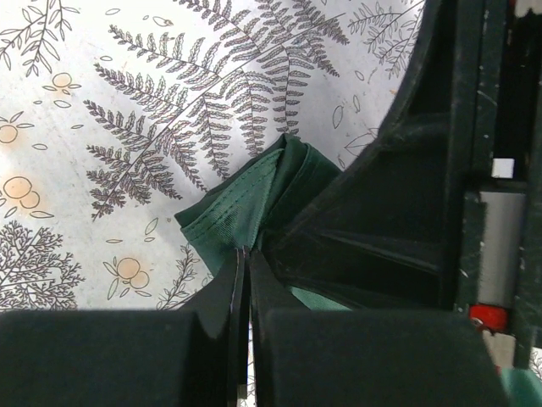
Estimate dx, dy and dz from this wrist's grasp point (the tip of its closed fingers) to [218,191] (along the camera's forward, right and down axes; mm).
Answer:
(12, -14, -26)

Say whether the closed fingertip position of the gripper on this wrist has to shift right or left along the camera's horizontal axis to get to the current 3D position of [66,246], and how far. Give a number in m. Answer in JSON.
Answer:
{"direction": "left", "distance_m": 0.082}

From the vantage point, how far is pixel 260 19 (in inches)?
7.27

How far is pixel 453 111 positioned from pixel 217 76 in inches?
4.71

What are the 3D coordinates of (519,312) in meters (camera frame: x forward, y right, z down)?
(0.085, 0.057, 0.025)

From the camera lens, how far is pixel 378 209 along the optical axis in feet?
0.409

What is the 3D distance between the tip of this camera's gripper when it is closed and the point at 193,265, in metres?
0.037

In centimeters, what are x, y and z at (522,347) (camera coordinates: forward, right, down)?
(8.6, 5.8, 3.3)

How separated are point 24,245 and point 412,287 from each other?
15.9cm

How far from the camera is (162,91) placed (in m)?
0.171

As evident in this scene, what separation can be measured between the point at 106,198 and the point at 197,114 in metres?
0.059

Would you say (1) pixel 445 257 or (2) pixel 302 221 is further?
(2) pixel 302 221

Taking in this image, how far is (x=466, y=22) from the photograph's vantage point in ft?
0.280

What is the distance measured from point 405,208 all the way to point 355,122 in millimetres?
87

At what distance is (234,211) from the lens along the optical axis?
0.152 meters

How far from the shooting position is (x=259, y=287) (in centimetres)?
10.0

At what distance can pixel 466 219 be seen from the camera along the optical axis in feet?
0.292

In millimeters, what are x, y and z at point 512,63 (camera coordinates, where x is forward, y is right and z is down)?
(87, 56, -33)

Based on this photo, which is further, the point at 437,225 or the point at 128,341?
the point at 437,225

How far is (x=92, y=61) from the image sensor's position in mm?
164

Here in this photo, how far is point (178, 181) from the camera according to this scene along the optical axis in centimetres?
17.1

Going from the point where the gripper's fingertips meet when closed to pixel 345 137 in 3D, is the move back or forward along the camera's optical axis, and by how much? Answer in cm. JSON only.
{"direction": "forward", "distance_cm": 4.4}

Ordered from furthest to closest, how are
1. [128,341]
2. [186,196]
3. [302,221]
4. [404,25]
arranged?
[404,25]
[186,196]
[302,221]
[128,341]

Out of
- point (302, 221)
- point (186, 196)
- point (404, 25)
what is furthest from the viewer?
point (404, 25)

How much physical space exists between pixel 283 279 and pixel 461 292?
73 millimetres
